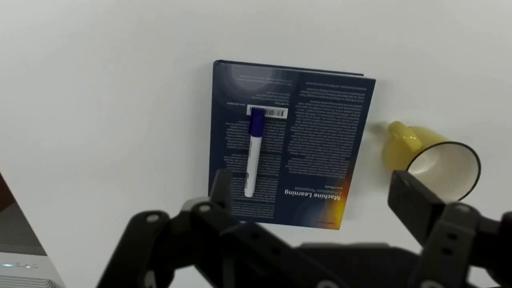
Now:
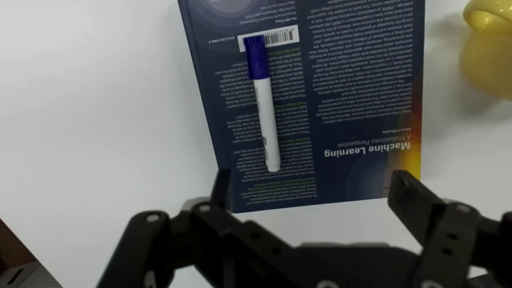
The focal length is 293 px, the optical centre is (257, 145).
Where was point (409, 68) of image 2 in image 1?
[349, 152]
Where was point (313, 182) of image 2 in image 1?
[272, 208]
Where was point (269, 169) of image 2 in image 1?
[245, 194]
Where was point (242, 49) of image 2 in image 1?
[248, 113]
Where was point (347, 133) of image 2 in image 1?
[302, 182]
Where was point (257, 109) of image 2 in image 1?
[248, 153]
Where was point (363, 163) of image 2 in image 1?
[308, 203]
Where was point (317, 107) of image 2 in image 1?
[287, 161]
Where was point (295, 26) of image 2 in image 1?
[286, 109]
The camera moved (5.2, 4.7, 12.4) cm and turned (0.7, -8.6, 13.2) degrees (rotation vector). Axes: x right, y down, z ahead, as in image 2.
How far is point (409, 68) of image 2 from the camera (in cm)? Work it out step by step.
In image 1: (349, 152)
Lens distortion: small
With the camera's turn undone = (349, 152) rotated by (-0.7, 8.6, -13.2) degrees = (399, 128)
Disparity in y = 128 - 68 = 60 px
Pixels from centre = 128 - 145 = -17 px
Depth = (focal length * move down - pixels from centre * move ahead) / disparity = (293 * 4.7 - (-17) * 12.4) / 60 = (1377.1 - (-210.8)) / 60 = 1587.9 / 60 = 26.5 cm
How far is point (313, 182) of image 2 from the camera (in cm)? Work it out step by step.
In image 1: (272, 208)
Lens distortion: small
With the camera's turn undone = (272, 208) rotated by (-0.7, 8.6, -13.2) degrees = (331, 203)
Disparity in y = 203 - 182 = 21 px
Pixels from centre = 203 - 145 = 58 px
Depth = (focal length * move down - pixels from centre * move ahead) / disparity = (293 * 4.7 - 58 * 12.4) / 21 = (1377.1 - 719.2) / 21 = 657.9 / 21 = 31.3 cm
